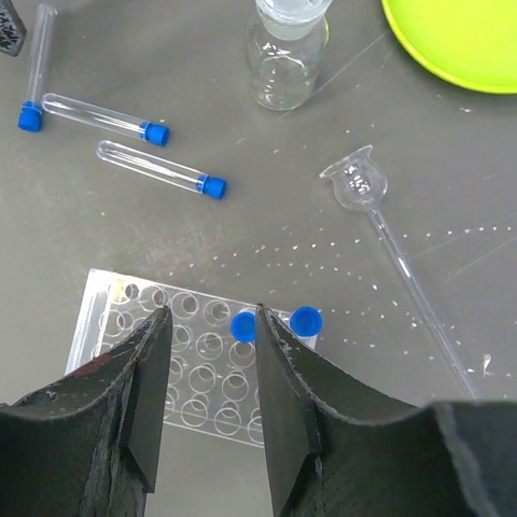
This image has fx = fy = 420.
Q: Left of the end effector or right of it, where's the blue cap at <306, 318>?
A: Looks like right.
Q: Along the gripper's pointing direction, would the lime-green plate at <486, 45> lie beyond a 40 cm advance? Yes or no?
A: no
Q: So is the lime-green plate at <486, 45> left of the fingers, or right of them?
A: The answer is right.
